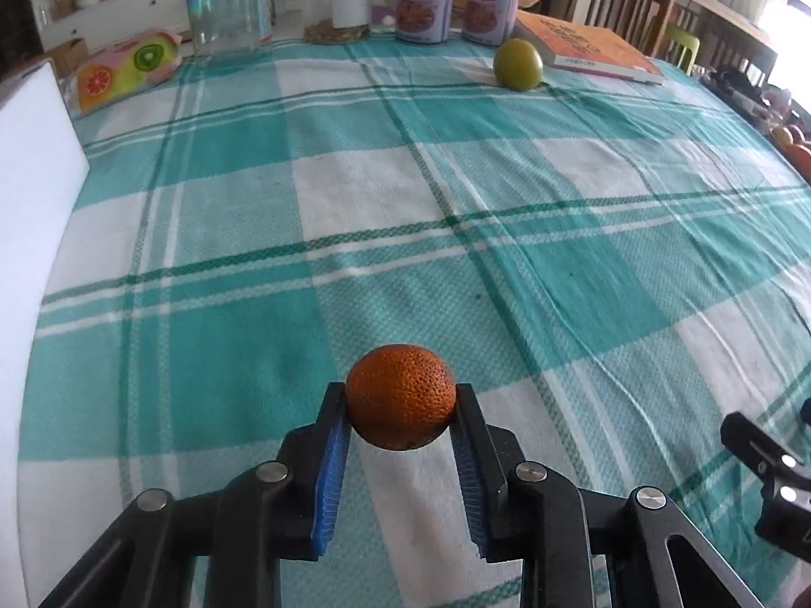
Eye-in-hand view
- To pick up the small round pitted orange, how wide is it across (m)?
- 0.029 m.
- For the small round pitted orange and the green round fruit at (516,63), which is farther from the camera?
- The green round fruit.
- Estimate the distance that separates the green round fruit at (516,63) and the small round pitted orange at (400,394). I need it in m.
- 0.341 m.
